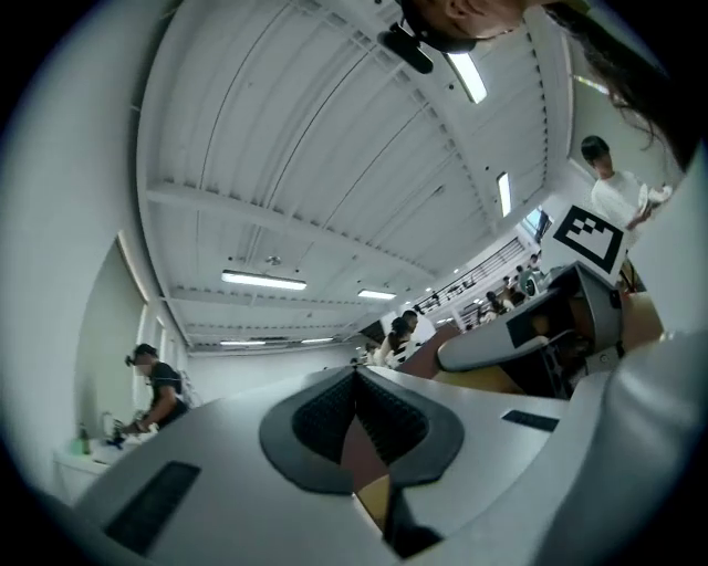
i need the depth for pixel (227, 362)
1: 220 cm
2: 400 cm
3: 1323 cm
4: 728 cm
2
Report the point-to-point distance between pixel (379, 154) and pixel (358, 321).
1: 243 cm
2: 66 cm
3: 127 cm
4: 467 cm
4
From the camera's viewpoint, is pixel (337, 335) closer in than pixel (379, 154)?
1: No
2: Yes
1
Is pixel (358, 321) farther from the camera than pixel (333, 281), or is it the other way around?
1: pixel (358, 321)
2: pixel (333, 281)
1
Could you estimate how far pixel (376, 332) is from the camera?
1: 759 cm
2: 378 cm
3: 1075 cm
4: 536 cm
4
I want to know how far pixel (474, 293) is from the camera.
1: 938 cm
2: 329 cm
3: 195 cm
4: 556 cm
4
